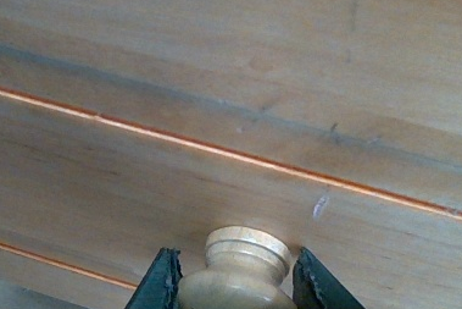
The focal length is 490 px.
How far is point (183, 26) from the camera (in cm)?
6.1
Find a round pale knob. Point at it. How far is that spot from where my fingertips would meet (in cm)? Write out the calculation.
Where the fingertips would meet: pixel (224, 262), depth ~ 10.0 cm
Round pale knob: pixel (232, 301), depth ~ 8.4 cm
Ahead = object depth - fingertip depth = 8.4 - 10.0 = -1.6 cm
Right of the fingertips ~ 0.0 cm
Down from the fingertips ~ 0.3 cm
Straight-line distance = sqrt(ahead**2 + right**2 + down**2) = sqrt((-1.6)**2 + 0.0**2 + 0.3**2) = 1.6 cm
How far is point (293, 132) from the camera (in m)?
0.072
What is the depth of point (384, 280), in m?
0.097
